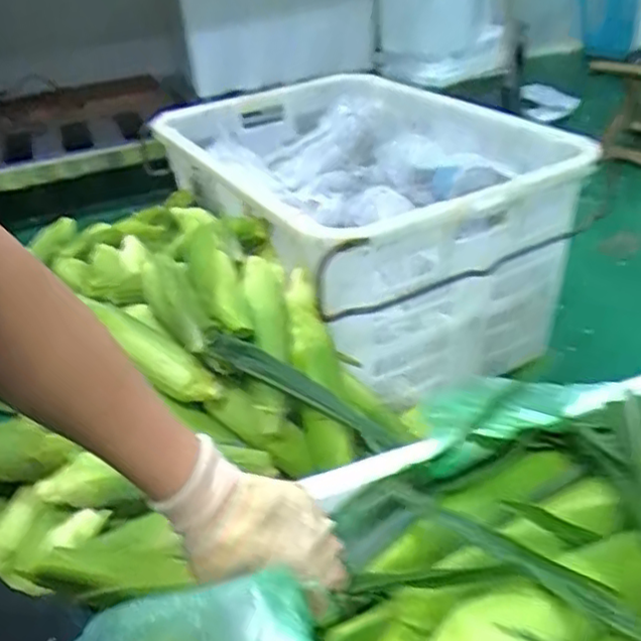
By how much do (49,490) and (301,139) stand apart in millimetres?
802

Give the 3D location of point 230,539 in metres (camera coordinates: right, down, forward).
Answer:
(-0.059, 0.144, 0.448)

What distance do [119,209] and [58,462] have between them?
1.112 meters

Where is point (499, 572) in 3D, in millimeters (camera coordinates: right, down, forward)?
(116, 163, 440)

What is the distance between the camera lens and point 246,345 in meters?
0.766

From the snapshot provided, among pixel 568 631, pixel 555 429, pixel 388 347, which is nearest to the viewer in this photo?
pixel 568 631

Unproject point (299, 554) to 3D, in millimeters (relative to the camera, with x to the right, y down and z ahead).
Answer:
(-14, 156, 451)

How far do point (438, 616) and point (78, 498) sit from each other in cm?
42.4

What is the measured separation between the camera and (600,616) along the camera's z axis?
41.2cm

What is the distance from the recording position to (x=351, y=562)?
0.496m

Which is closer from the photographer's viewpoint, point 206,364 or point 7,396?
point 7,396

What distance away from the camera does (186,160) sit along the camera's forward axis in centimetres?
109.0

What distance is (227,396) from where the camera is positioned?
0.786m

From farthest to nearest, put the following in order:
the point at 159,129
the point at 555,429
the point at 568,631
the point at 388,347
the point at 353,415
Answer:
the point at 159,129 > the point at 388,347 > the point at 353,415 > the point at 555,429 > the point at 568,631

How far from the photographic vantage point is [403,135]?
120.0 centimetres

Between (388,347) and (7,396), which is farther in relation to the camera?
(388,347)

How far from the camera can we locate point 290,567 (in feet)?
1.428

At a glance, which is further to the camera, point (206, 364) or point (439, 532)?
point (206, 364)

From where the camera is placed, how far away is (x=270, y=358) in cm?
76.7

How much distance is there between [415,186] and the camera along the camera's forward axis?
1083 millimetres

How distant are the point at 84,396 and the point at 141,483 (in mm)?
76

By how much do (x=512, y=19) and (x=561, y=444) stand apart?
4.754ft

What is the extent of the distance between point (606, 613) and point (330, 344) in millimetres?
456
